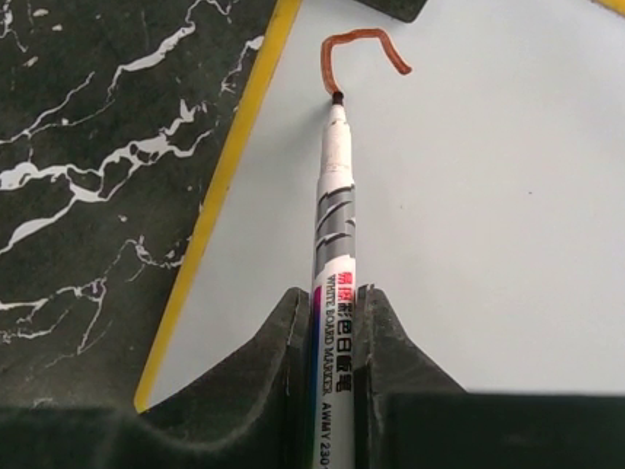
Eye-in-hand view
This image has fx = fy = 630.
Measured from the camera, the farther of the spot at (35, 404) and the spot at (328, 184) is the spot at (35, 404).
The estimated depth of the spot at (187, 200) from the camera is 36.4 cm.
The 3D distance between the spot at (35, 404) and the spot at (254, 162) comes to 21.1 cm.
The camera is separated from the spot at (322, 414) by 11.9 cm.
Looking through the camera, the spot at (153, 150) is about 36.3 cm away.
The distance from the camera to the spot at (254, 162) is 20.4 cm.
The actual distance between the spot at (187, 200) and the spot at (153, 150) is close to 3.3 cm.
